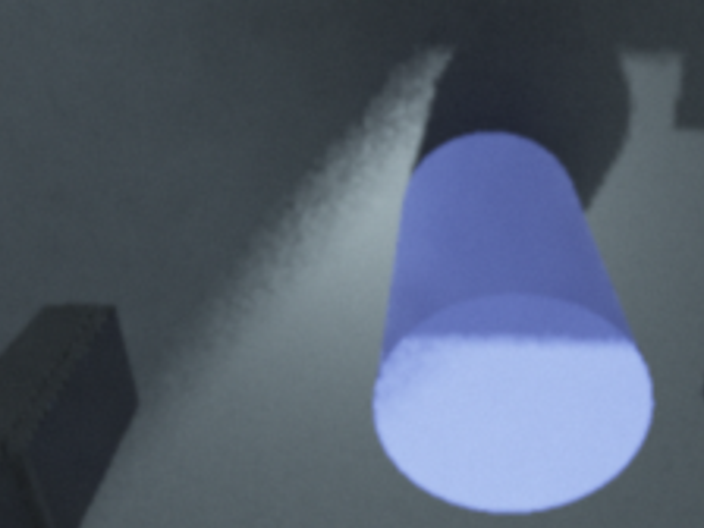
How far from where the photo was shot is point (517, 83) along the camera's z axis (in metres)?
0.14

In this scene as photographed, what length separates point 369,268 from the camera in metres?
0.17

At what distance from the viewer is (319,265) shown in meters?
0.17

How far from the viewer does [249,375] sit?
0.606 ft

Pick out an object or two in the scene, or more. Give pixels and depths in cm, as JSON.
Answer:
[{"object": "cylinder", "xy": [504, 334], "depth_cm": 9.4}]

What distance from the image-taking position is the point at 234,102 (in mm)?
150
